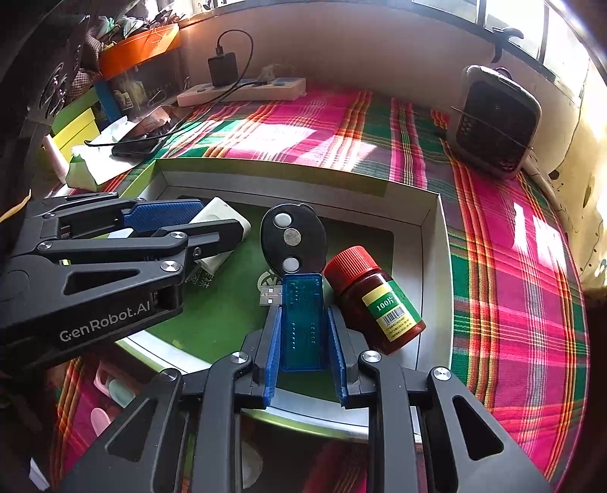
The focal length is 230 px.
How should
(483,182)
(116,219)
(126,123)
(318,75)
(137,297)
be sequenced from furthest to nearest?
1. (318,75)
2. (126,123)
3. (483,182)
4. (116,219)
5. (137,297)

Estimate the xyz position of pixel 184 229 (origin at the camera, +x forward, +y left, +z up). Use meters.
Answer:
(0.103, 0.057, 0.012)

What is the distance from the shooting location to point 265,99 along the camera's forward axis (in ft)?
1.077

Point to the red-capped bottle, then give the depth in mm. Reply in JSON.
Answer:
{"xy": [376, 300], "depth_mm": 107}

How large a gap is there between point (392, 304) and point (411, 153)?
0.207 metres

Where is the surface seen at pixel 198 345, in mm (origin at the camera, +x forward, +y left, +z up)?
(121, 61, -54)

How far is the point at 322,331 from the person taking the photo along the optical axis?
0.367ft

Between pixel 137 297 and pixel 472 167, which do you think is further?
pixel 472 167

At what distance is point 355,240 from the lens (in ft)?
0.523

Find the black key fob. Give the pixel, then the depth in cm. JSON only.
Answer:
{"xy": [293, 239], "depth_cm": 13.4}

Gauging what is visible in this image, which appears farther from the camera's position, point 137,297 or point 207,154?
point 207,154

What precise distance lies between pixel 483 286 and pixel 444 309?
75mm

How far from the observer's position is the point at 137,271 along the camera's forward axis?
0.064 metres

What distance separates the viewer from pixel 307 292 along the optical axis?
123 mm

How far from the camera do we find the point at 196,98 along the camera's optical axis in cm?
34.0

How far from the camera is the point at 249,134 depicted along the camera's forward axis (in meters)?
0.254

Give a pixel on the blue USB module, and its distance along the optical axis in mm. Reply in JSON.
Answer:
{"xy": [302, 322], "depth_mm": 115}

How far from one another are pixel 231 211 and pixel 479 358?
0.639 ft

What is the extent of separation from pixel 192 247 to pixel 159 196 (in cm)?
14.1

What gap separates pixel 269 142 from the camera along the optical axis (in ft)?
0.783
